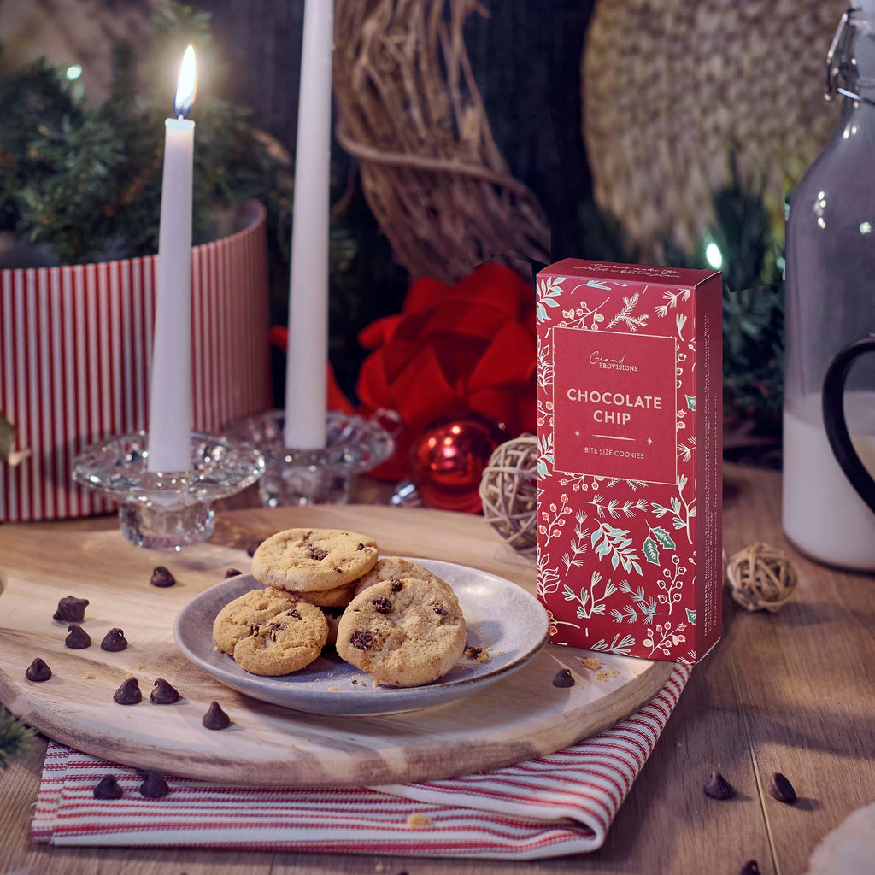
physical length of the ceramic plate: 15.1 cm.
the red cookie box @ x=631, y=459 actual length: 16.8 cm.
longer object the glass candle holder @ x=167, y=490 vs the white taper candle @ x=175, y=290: The white taper candle.
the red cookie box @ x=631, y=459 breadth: 7.7 cm.
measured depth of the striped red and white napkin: 71.2 cm.
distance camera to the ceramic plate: 75.9 cm.
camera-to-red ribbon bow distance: 103.2 cm.
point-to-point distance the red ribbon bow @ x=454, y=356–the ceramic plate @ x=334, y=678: 31.5 cm.
